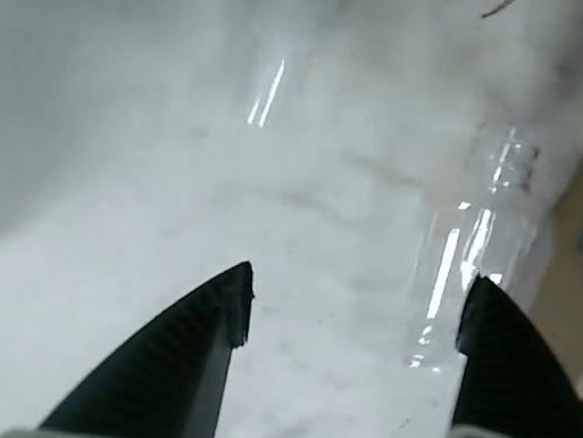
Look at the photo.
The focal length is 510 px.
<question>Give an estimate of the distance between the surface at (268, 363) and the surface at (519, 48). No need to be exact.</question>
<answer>approx. 151 millimetres</answer>
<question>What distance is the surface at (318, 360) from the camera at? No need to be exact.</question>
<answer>approx. 215 millimetres</answer>
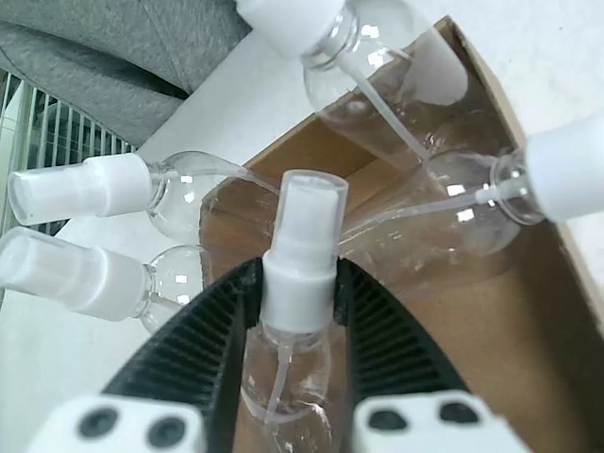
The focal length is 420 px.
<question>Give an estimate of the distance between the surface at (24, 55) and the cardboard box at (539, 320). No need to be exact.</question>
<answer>approx. 427 millimetres</answer>
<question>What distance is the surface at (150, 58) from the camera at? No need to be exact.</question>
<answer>approx. 383 millimetres</answer>
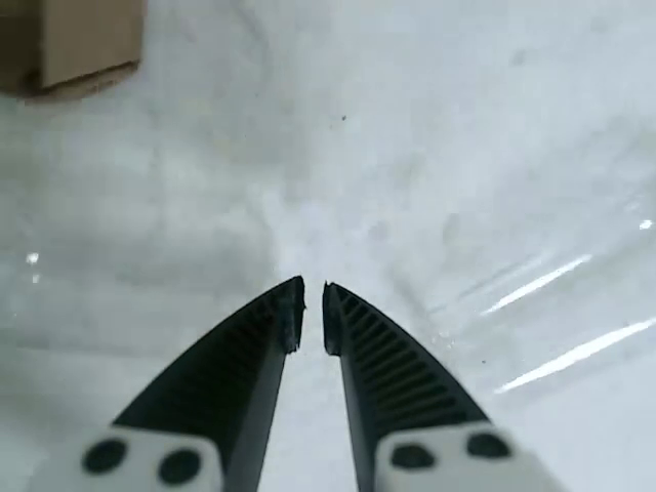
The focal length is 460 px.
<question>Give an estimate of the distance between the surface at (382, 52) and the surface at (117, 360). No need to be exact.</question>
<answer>approx. 155 millimetres</answer>
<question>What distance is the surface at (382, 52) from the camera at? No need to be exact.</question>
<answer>approx. 138 millimetres</answer>
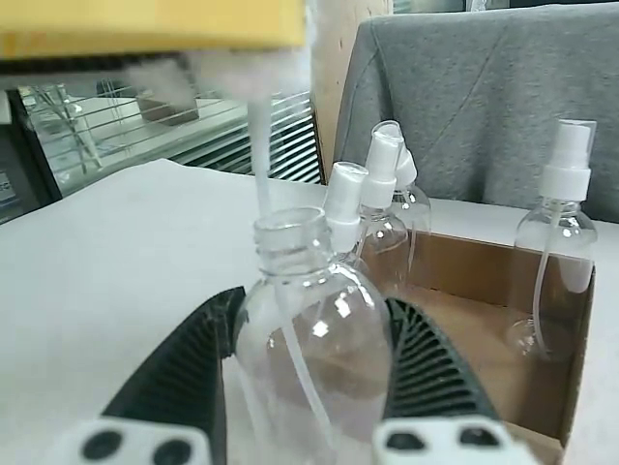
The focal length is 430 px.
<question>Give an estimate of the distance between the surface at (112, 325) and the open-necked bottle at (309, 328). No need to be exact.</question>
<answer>approx. 315 millimetres</answer>
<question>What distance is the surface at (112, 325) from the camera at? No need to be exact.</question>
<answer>approx. 371 millimetres</answer>
